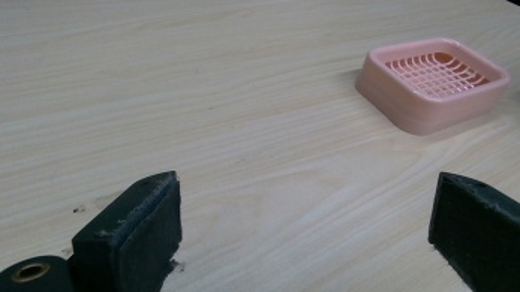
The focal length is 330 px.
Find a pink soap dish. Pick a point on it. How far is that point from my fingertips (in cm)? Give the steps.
Where the fingertips would meet: pixel (305, 190), depth ≈ 11.4 cm
Pink soap dish: pixel (427, 81), depth ≈ 29.7 cm
Forward = object depth - fingertip depth = 29.7 - 11.4 = 18.3 cm
Right of the fingertips ≈ 12.8 cm
Down from the fingertips ≈ -8.8 cm
Straight-line distance = sqrt(forward^2 + right^2 + down^2) = sqrt(18.3^2 + 12.8^2 + (-8.8)^2) = 24.0 cm
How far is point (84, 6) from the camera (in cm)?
34.0
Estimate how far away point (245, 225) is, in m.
0.193
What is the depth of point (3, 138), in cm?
21.1
